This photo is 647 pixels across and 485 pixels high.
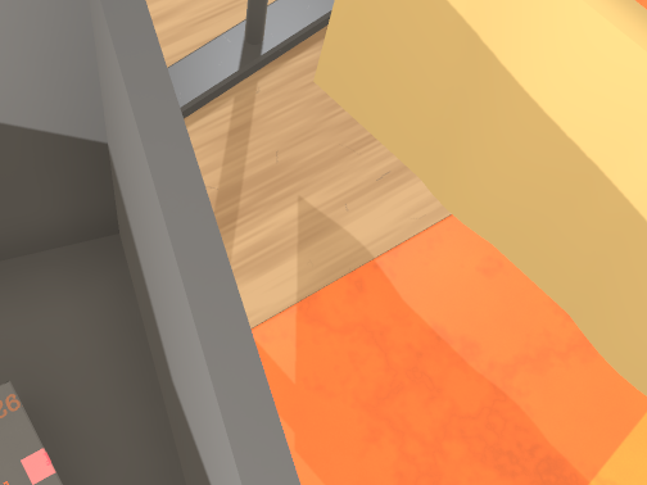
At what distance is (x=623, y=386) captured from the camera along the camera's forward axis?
0.498 meters

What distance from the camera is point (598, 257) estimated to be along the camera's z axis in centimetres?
41.6

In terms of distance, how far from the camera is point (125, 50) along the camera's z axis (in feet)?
0.931

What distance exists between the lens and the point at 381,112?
46.9 centimetres

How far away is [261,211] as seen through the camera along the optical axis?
51.6cm

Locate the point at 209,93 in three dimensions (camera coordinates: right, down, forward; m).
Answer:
(-0.066, -0.086, 0.535)

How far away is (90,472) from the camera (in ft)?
1.432

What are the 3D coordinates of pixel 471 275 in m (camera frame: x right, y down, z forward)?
(0.081, 0.018, 0.516)

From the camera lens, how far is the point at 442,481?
1.517 feet

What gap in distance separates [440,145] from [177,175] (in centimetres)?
21.0

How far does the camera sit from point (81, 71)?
1.201ft

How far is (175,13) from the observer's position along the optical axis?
0.571m

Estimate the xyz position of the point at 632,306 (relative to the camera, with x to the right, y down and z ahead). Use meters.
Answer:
(0.133, 0.027, 0.413)
